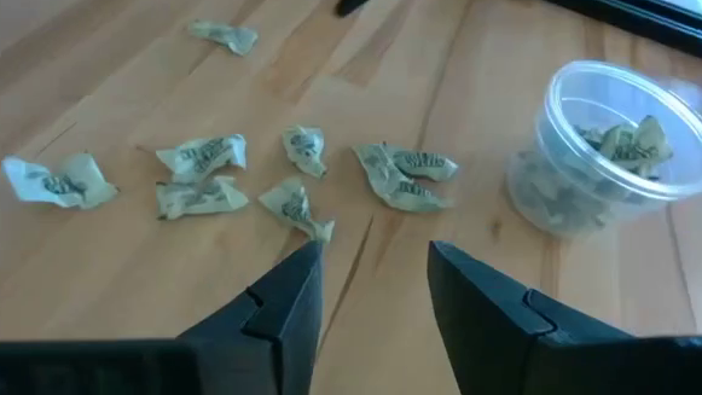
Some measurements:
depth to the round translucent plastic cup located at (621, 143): 8.9 inches
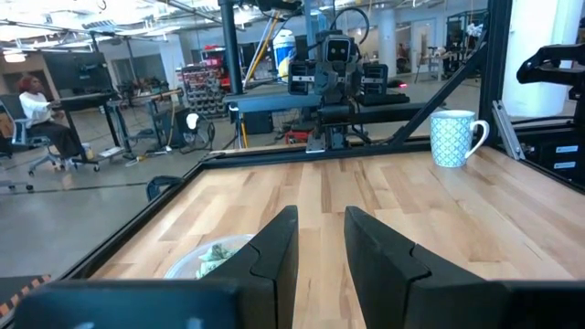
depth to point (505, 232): 12.6 inches
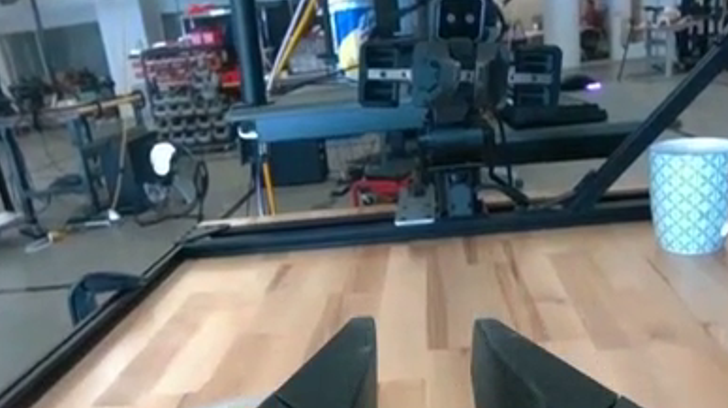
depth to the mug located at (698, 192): 18.6 inches
